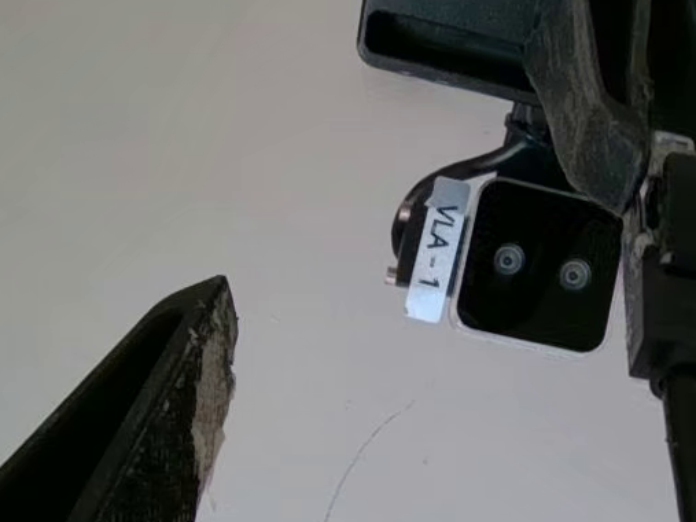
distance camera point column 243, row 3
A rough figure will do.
approx. 69 cm
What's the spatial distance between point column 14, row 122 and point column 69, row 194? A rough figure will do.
approx. 6 cm
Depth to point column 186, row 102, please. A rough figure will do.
approx. 63 cm
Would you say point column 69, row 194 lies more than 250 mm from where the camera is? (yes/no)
yes
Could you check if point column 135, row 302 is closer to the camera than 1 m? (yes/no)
yes
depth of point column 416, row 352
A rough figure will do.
approx. 58 cm
